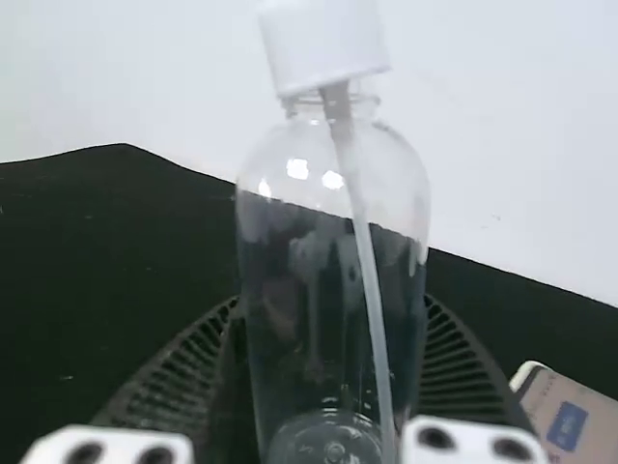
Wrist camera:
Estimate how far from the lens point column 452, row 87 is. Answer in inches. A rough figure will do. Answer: 11 in
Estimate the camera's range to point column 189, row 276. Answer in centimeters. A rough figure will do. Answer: 22 cm
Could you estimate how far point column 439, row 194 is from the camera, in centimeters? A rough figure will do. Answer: 30 cm
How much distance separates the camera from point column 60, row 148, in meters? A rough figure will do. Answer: 0.50 m
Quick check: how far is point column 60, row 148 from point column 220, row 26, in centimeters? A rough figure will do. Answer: 27 cm
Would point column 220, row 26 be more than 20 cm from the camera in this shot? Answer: yep
